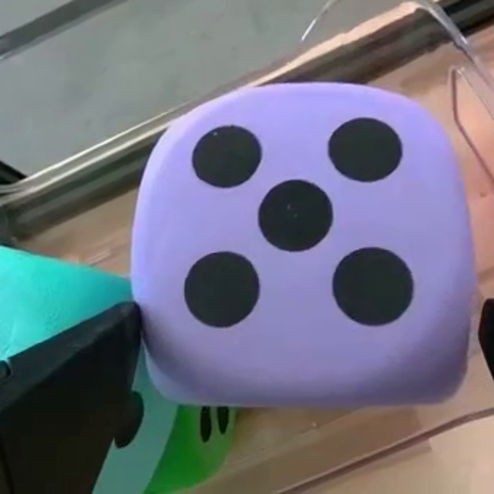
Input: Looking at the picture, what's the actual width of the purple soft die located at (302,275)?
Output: 74 millimeters
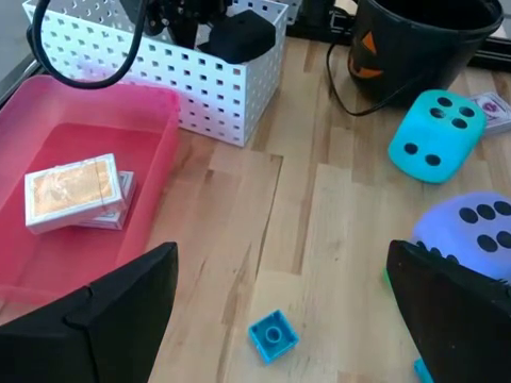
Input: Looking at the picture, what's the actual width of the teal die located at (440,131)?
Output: 80 millimeters
